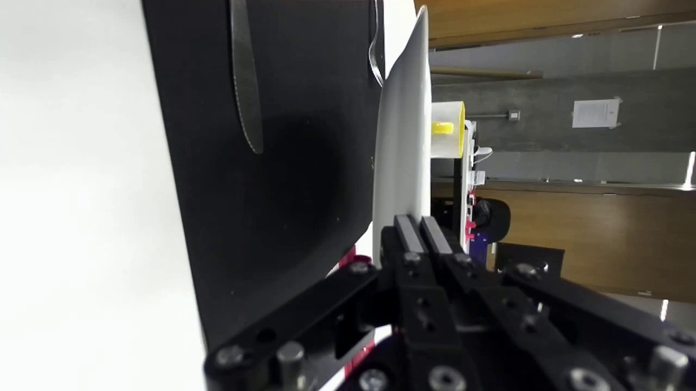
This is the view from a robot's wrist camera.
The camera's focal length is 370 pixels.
Operator: Depth estimate for the grey wall @ 538,98, please. Round it.
Robot: Around 395 centimetres.
Operator: what is distance of the plates @ 399,146 to the camera
Round it.
Robot: Estimated at 20 centimetres.
Operator: Compute the depth of the white paper sheet @ 595,113 in camera coordinates. Round it.
Robot: Looks like 380 centimetres.
